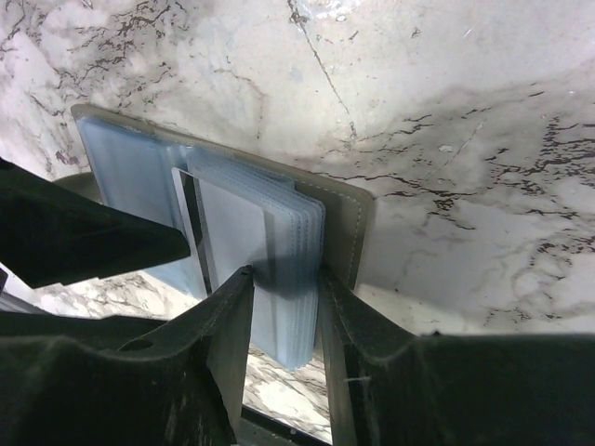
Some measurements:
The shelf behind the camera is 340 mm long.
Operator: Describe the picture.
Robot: A dark gripper reaches over an open card holder with bluish clear sleeves, lying on a white surface with dark marble-like veins.
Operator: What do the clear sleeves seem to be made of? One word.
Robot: Plastic
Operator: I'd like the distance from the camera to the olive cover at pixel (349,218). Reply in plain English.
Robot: From the viewpoint of this photo, the olive cover at pixel (349,218) is 13.2 cm away.
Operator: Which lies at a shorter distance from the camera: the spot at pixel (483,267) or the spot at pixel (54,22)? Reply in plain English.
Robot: Of the spot at pixel (483,267) and the spot at pixel (54,22), nearest the camera position is the spot at pixel (483,267).
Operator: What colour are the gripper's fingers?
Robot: Black
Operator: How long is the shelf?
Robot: The shelf is 340 mm long.
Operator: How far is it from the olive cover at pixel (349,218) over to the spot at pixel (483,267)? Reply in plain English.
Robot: Measured point to point, the olive cover at pixel (349,218) and the spot at pixel (483,267) are 4.7 cm apart.
